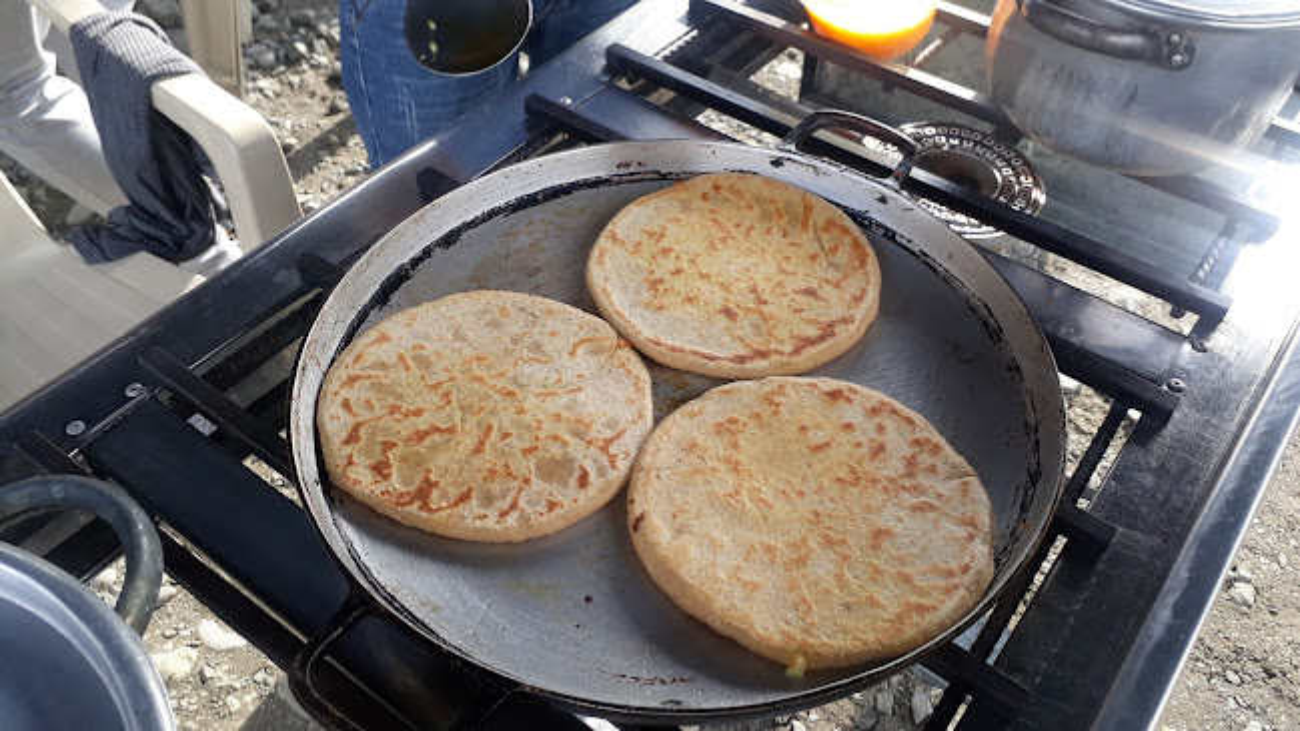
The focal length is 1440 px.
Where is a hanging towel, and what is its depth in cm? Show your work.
Position in the image: (143, 145)
Edge pixels: (115, 13), (167, 259)
Span in pixels = √((167 - 115)² + (259 - 13)²) = 251 px
True span ≈ 18.8 cm
Depth = focal length × true span / span in pixels = 1440 × 18.8 / 251 = 107.9 cm
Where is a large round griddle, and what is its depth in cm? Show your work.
Position in the image: (595, 563)
Edge pixels: (307, 503), (1046, 353)
Span in pixels = √((1046 - 307)² + (503 - 353)²) = 754 px
True span ≈ 40.6 cm
Depth = focal length × true span / span in pixels = 1440 × 40.6 / 754 = 77.5 cm
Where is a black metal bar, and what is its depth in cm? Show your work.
Position in the image: (938, 187)
Edge pixels: (607, 55), (1226, 307)
Span in pixels = √((1226 - 607)² + (307 - 55)²) = 668 px
True span ≈ 40.8 cm
Depth = focal length × true span / span in pixels = 1440 × 40.8 / 668 = 88.0 cm
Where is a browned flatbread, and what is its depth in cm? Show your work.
Position in the image: (812, 519)
Edge pixels: (631, 479), (992, 567)
Span in pixels = √((992 - 631)² + (567 - 479)²) = 372 px
True span ≈ 19.0 cm
Depth = focal length × true span / span in pixels = 1440 × 19.0 / 372 = 73.5 cm
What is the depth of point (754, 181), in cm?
88.5
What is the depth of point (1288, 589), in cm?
128.8
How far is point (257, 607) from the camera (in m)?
0.710
